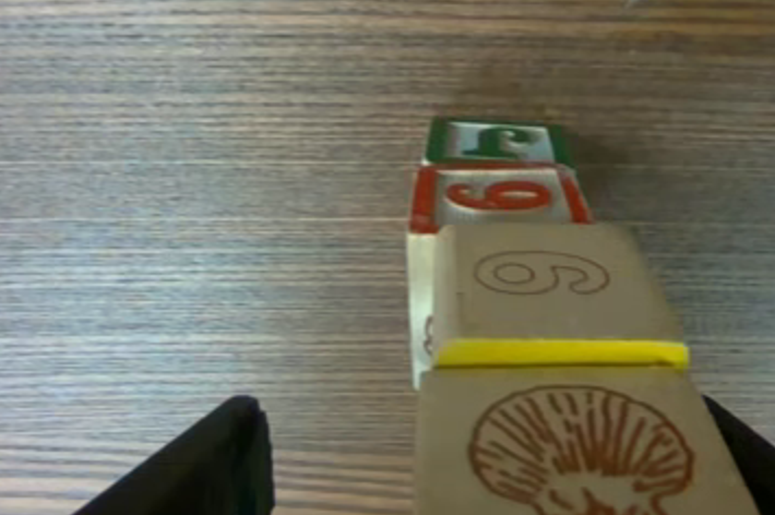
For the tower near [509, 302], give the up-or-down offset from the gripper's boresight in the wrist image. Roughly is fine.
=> 2cm up.
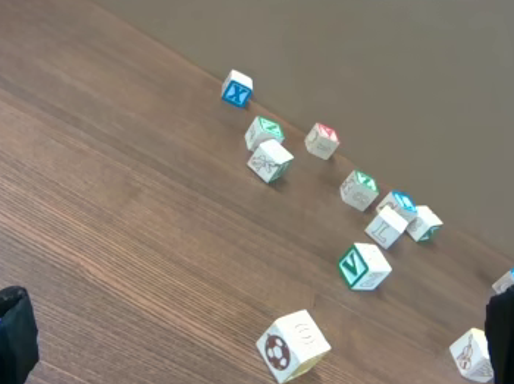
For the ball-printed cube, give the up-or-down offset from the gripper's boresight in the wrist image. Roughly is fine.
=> 17cm down.
